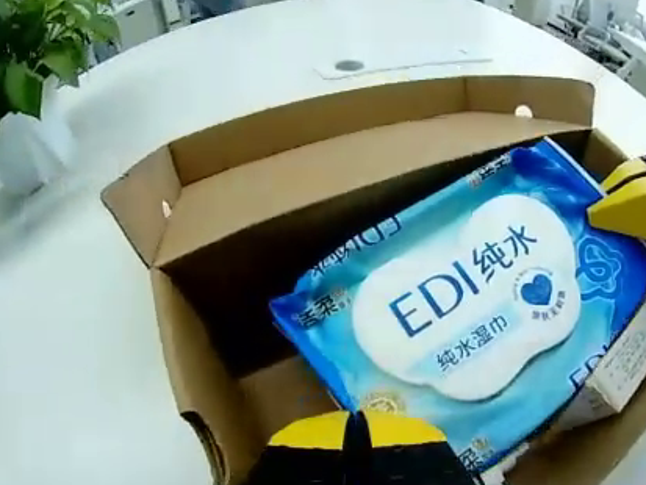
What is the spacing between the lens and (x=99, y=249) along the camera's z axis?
0.256 metres

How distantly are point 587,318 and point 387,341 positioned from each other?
0.091 m

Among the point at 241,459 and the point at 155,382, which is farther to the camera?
the point at 155,382

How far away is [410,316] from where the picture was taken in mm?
130

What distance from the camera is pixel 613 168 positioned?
16.3 centimetres

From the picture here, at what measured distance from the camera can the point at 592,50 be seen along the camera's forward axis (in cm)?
225.0

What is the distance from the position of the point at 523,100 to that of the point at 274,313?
0.270 metres

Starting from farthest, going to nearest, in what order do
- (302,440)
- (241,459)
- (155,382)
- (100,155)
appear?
(100,155) → (155,382) → (241,459) → (302,440)

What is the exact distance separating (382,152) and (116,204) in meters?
0.146

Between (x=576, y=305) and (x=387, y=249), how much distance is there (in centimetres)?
9.0

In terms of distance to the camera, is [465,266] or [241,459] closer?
[241,459]

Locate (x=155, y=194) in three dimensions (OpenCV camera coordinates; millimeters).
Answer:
(-97, -29, 174)

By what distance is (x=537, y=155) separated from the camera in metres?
0.140

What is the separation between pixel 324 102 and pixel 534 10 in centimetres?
477.0

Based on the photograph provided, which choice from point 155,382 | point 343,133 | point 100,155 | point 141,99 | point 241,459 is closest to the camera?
point 241,459

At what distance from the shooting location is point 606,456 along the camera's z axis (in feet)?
0.236

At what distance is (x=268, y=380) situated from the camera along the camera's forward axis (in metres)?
0.178

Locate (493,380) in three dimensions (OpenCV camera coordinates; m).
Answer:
(0.067, 0.055, 0.111)

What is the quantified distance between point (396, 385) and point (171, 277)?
0.104 meters

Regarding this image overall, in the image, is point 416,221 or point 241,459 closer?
point 241,459

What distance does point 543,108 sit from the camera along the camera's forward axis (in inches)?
8.53

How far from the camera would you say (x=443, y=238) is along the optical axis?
14.1 cm

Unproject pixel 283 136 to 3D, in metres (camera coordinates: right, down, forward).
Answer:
(-0.034, -0.089, 0.269)
